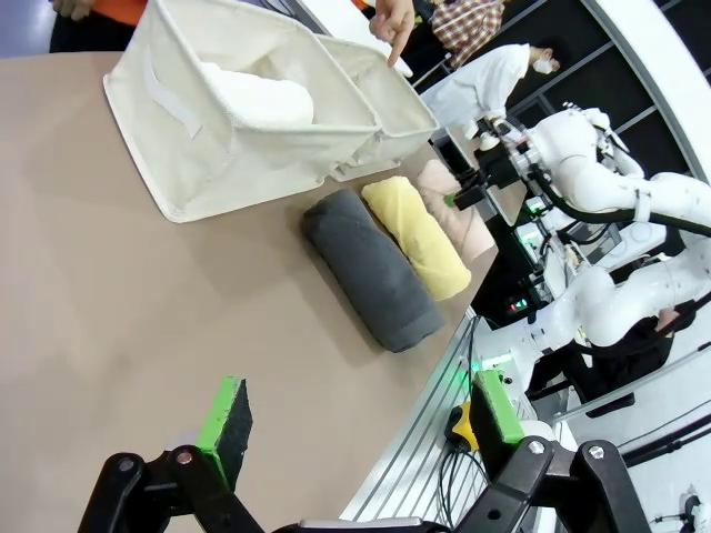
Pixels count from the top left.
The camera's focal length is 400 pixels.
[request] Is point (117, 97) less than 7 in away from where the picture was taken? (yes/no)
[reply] no
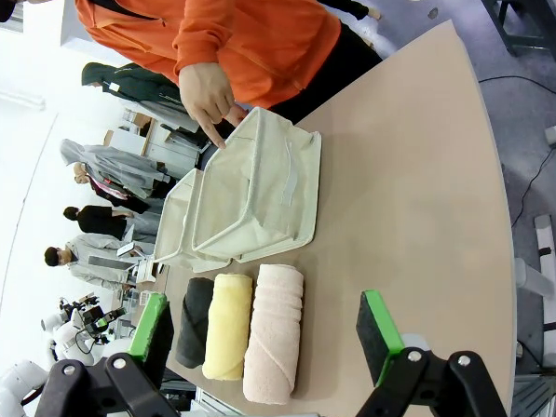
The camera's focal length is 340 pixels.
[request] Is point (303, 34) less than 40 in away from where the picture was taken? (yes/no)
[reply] yes
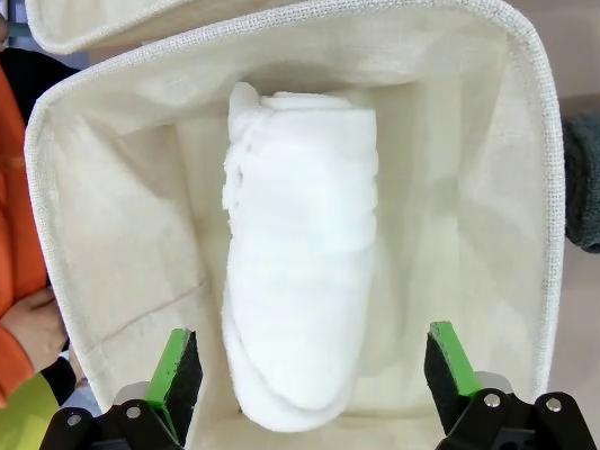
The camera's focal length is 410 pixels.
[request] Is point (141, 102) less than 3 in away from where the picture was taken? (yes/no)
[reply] no
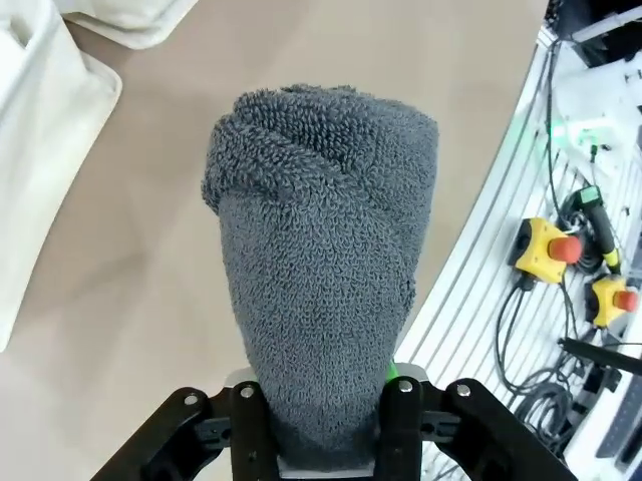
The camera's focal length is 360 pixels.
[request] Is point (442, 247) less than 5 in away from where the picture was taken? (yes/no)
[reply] no
